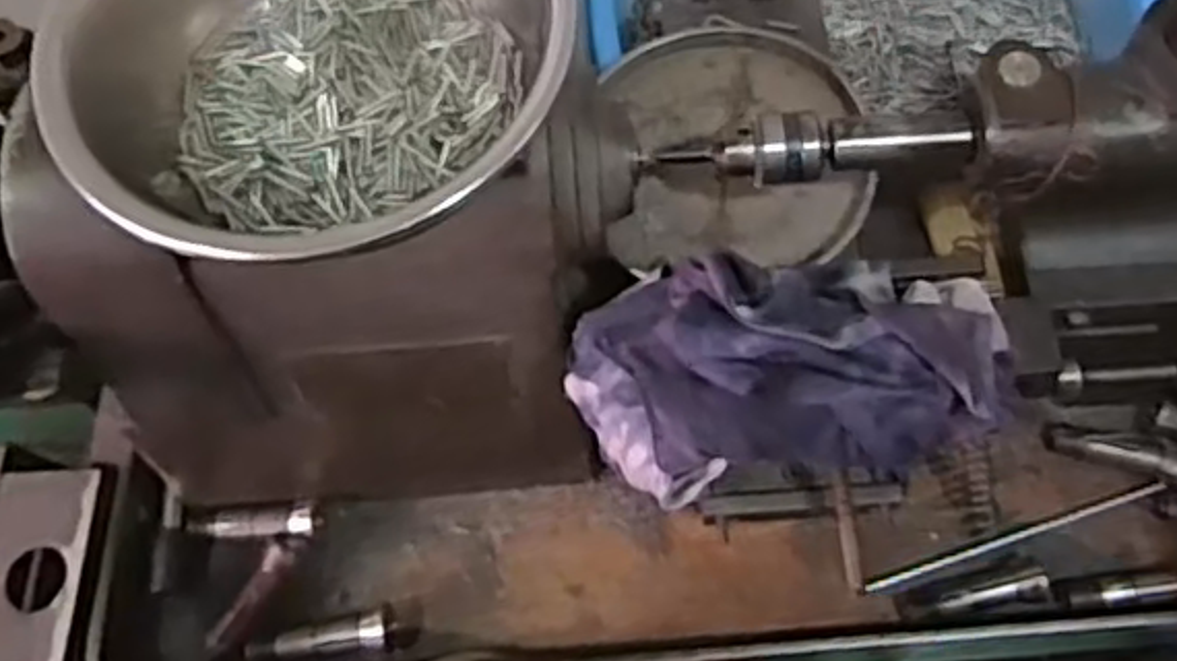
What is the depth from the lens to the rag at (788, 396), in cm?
46.6
